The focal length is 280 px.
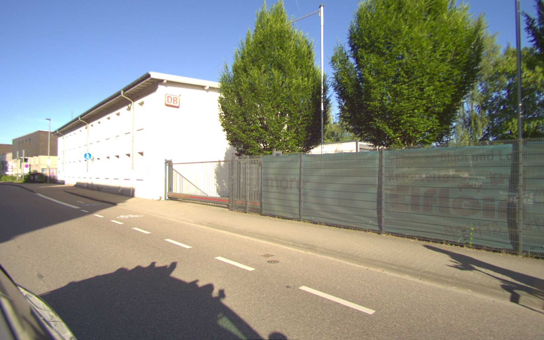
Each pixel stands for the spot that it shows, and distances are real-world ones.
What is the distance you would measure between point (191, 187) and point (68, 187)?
19.8 meters

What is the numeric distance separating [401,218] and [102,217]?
31.9 feet

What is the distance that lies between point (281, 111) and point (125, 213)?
7456 mm

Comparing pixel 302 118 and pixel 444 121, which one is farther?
pixel 302 118

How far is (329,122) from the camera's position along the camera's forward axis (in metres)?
11.0

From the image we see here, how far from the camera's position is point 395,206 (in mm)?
6737

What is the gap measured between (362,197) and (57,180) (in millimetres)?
41951

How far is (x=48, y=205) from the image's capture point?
14503 mm

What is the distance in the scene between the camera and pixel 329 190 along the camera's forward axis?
26.0ft

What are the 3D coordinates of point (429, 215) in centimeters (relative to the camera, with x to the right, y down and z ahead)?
(354, 99, 620)

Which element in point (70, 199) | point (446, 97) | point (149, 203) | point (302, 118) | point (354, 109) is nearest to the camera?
point (446, 97)

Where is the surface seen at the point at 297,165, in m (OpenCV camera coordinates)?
(0.93, -0.12, 8.77)

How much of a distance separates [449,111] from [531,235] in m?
3.39

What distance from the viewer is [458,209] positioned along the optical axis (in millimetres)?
5785

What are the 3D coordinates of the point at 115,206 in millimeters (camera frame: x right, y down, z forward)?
(-7783, 1848, 14435)

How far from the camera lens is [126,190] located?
62.0 feet

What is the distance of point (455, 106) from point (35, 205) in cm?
1800

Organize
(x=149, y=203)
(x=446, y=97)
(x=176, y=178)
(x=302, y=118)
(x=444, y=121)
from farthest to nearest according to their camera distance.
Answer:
(x=176, y=178) > (x=149, y=203) > (x=302, y=118) > (x=444, y=121) > (x=446, y=97)

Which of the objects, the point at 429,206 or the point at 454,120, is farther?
the point at 454,120

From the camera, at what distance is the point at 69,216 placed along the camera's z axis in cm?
1054

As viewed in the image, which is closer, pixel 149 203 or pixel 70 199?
pixel 149 203

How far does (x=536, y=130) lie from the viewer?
2754 centimetres

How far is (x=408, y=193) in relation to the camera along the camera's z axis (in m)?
6.47
